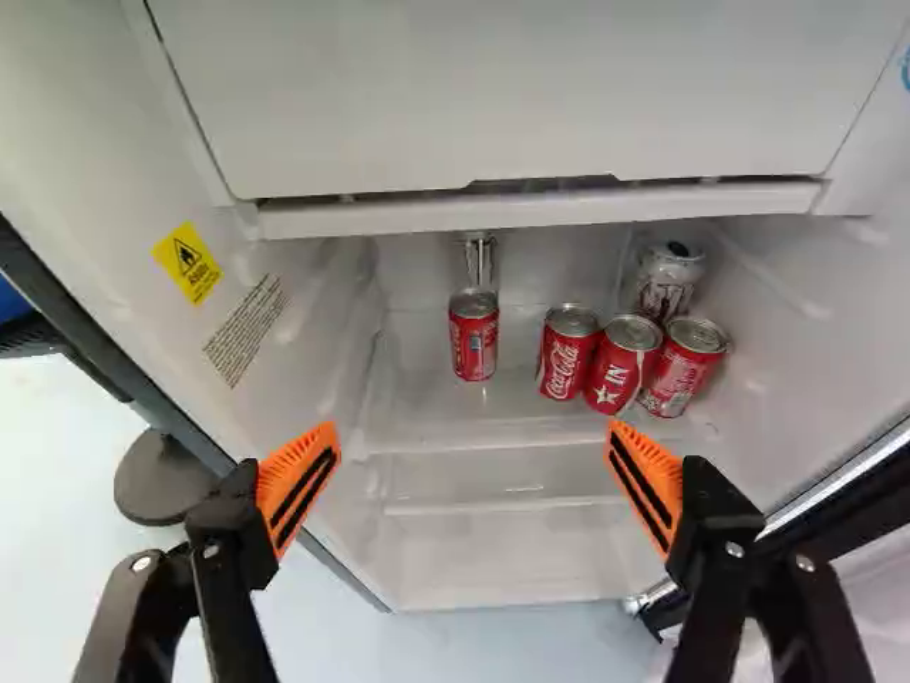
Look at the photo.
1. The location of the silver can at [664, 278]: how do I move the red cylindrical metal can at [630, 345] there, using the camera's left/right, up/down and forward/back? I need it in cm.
Right: 4.2 centimeters / up: 6.7 centimeters / forward: 1.7 centimeters
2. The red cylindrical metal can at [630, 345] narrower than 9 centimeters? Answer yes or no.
Yes
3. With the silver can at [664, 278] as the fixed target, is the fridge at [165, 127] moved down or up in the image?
Down
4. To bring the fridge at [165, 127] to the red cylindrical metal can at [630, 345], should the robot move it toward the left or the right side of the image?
Right
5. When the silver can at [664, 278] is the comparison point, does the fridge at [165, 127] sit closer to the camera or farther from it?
Closer
